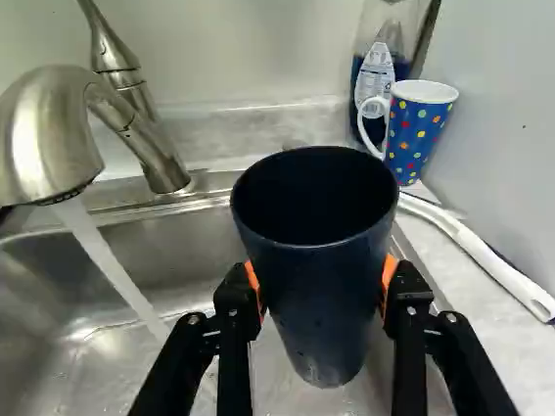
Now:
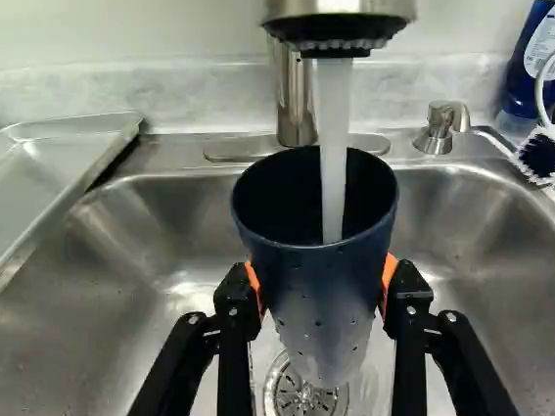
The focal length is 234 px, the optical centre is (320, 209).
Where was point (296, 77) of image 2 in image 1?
[137, 145]
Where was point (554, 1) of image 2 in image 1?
[362, 59]
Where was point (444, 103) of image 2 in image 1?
[292, 144]
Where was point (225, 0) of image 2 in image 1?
[82, 67]
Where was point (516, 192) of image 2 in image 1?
hidden
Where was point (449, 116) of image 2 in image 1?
hidden
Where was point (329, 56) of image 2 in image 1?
[45, 206]
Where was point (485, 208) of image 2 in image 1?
hidden
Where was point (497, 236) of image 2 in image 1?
hidden
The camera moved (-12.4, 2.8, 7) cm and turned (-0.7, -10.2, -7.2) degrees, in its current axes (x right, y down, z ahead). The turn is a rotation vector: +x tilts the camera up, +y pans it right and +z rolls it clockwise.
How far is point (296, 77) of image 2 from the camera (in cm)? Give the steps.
Match in image 1: (137, 145)
Lens distortion: small
Without the rotation = (137, 145) rotated by (0.7, 10.2, 7.2) degrees = (204, 131)
Disparity in x = 204 − 296 = -92 px
Pixels from centre = 204 − 320 = -116 px
Depth = (focal length × move right − pixels from centre × move ahead) ÷ disparity = (234 × (-12.4) − (-116) × 7) ÷ (-92) = (-2901.6 − (-812)) ÷ (-92) = -2089.6 ÷ (-92) = 22.7 cm
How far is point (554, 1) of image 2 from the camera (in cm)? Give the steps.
Match in image 1: (362, 59)
Lens distortion: too large to triangulate
Estimated depth ≈ 25.9 cm
